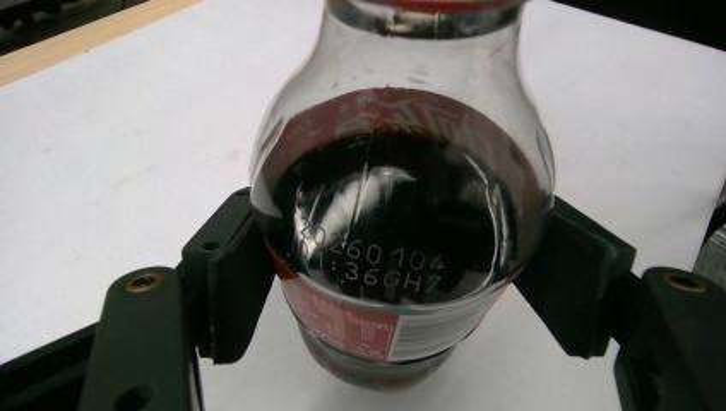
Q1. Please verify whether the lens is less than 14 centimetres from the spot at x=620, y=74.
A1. No.

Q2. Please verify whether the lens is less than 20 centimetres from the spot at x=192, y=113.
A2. No.

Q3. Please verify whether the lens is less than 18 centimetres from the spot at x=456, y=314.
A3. Yes.

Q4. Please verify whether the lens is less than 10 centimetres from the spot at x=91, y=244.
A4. No.

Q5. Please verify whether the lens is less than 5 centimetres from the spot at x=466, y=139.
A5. No.

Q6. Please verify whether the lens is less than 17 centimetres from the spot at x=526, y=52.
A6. No.

